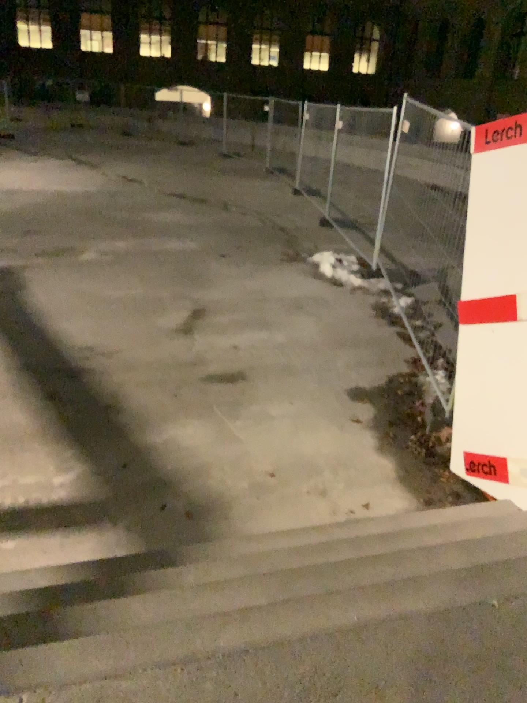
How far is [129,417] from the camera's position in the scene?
13.6ft

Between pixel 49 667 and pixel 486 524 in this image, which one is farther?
pixel 486 524

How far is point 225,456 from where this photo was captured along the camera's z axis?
3.84 metres

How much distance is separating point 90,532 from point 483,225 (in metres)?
2.76

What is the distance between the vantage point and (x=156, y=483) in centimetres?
353

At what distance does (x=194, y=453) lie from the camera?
384cm

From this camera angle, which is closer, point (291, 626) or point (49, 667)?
point (49, 667)

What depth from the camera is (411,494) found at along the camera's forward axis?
3551mm

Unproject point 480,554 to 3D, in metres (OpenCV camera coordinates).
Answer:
(0.90, 0.87, 2.43)

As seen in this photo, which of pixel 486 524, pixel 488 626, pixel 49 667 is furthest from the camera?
pixel 486 524

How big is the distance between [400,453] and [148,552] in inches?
74.8

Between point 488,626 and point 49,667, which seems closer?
point 49,667

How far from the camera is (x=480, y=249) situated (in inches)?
136

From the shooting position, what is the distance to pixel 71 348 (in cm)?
499

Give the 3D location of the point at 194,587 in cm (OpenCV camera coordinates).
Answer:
(-26, 94, 228)

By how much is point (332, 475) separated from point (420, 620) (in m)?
1.99

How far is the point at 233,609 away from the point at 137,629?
319 mm

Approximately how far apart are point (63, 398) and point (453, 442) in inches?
107

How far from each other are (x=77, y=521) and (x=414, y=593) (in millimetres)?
1915

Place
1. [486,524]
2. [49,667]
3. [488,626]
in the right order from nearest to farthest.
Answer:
[49,667], [488,626], [486,524]

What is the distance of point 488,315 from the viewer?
345 cm

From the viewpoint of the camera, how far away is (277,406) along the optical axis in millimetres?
4441

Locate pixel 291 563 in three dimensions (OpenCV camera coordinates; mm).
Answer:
(119, 918, 2471)
